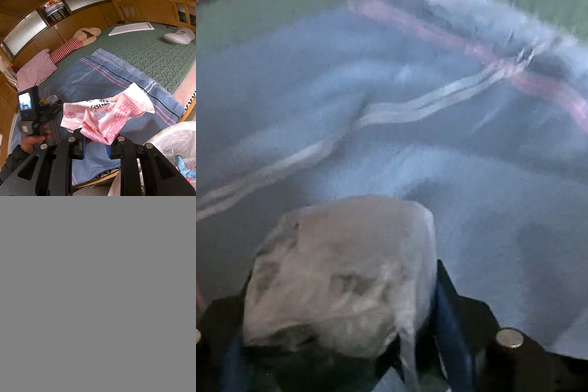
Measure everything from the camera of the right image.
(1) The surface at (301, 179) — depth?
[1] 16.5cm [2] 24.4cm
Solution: [2]
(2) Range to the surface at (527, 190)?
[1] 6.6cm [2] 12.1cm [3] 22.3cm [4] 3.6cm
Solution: [3]
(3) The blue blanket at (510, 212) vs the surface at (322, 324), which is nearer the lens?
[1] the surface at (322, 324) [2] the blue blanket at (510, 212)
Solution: [1]
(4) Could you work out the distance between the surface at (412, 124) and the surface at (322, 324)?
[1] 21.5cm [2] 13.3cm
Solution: [1]
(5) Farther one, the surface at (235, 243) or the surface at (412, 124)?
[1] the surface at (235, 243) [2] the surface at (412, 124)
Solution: [2]
